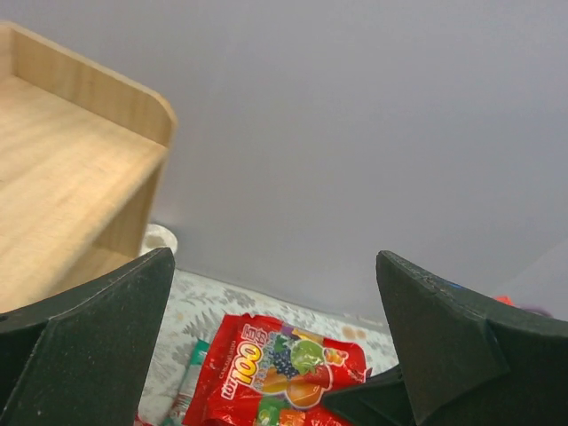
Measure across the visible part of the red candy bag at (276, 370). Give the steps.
Physical span ≈ 17.5 cm
Endpoints: (201, 370), (366, 370)
Span in the image = 366 - 201 = 165 px
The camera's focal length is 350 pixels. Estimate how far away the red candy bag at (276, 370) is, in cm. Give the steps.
Depth = focal length · physical span / span in the image = 350 · 17.5 / 165 = 37.1 cm
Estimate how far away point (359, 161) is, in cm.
66.3
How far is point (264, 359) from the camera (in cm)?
36.9
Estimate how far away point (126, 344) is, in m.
0.105
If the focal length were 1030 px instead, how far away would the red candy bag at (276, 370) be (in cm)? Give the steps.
Depth = focal length · physical span / span in the image = 1030 · 17.5 / 165 = 109.2 cm
